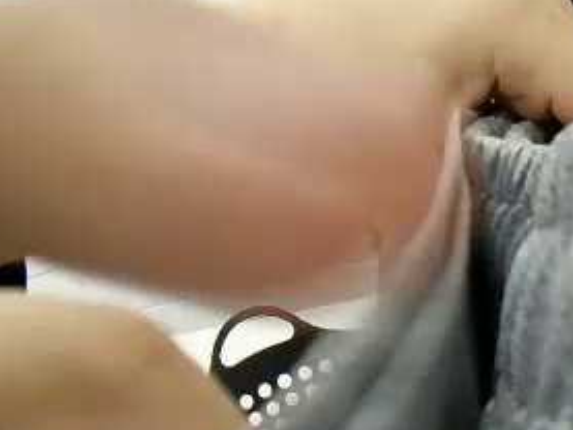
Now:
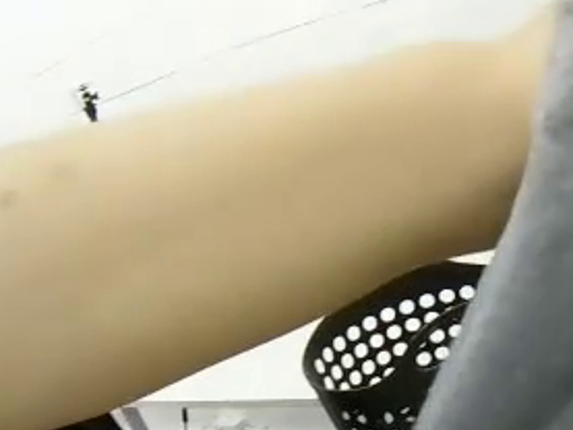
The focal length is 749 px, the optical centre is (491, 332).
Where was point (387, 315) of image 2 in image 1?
[267, 388]
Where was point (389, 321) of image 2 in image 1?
[269, 395]
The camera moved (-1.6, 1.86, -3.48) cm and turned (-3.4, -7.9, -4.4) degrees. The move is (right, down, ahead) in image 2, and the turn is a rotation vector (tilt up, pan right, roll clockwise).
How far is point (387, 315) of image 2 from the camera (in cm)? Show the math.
Match in image 1: (267, 388)
Lens distortion: too large to triangulate
Estimated depth ~ 84.3 cm
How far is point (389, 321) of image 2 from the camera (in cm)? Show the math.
Match in image 1: (269, 395)
Lens distortion: too large to triangulate
Estimated depth ~ 83.8 cm
